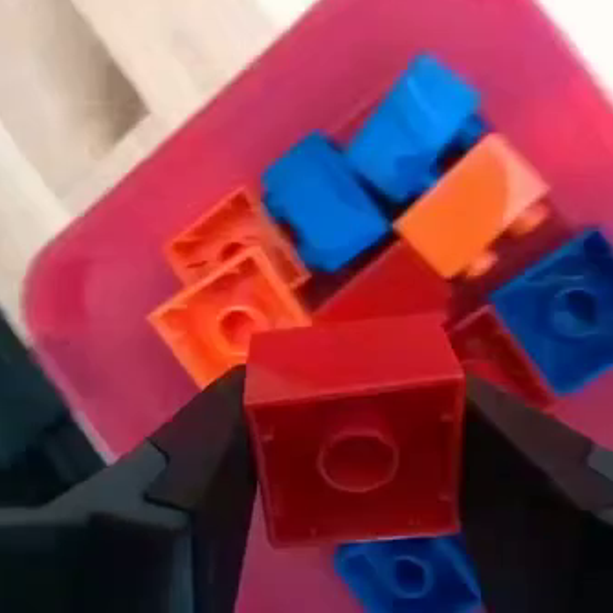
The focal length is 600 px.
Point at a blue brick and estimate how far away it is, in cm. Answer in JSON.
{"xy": [577, 311], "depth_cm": 14.4}
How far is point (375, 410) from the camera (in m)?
0.086
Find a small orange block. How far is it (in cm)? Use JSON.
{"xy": [239, 303], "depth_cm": 15.1}
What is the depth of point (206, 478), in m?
0.066
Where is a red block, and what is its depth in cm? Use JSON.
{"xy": [353, 382], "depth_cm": 8.6}
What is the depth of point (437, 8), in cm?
16.4
